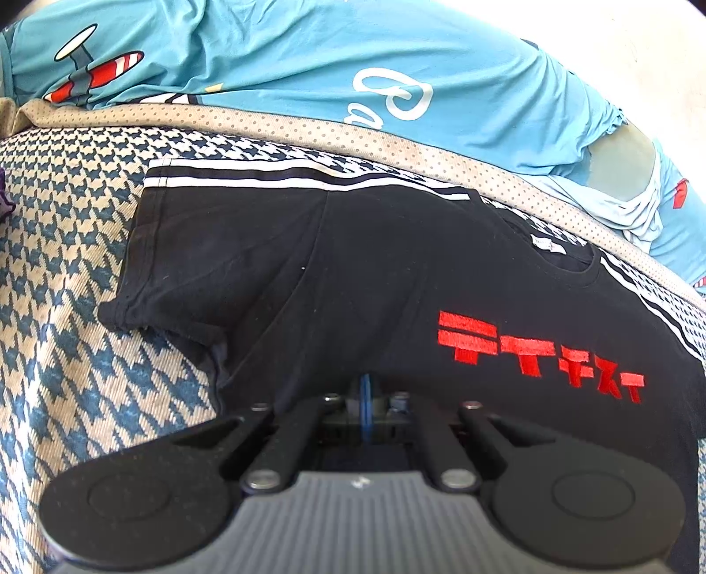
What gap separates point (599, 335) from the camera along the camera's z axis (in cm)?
22.2

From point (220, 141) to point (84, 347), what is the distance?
206 mm

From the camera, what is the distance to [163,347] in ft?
0.461

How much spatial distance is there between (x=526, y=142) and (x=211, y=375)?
0.360 meters

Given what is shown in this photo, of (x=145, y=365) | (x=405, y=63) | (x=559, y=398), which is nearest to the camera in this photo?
(x=145, y=365)

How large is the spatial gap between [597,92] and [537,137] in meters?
0.128

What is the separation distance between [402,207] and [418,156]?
94 millimetres

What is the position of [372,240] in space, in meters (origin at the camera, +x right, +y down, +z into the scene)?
(0.007, -0.040, 0.206)

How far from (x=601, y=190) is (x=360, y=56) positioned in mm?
330

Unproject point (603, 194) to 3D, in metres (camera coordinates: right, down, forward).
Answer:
(0.310, -0.141, 0.320)

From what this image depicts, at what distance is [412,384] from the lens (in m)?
0.160

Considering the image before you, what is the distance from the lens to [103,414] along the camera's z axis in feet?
0.364

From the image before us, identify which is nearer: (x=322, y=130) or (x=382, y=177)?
(x=382, y=177)

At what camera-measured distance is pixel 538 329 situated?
20.4cm

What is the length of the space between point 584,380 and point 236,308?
0.753 ft

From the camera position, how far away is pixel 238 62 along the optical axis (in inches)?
9.36

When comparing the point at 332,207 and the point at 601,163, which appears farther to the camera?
the point at 601,163

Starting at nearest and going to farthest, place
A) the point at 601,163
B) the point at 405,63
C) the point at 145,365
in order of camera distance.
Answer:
the point at 145,365 < the point at 405,63 < the point at 601,163

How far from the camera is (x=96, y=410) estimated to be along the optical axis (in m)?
0.111

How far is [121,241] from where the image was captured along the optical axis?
6.39 inches

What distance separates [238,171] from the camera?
0.214m

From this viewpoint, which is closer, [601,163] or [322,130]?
[322,130]

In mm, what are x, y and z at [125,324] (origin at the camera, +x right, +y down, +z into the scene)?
(-103, 9, 117)
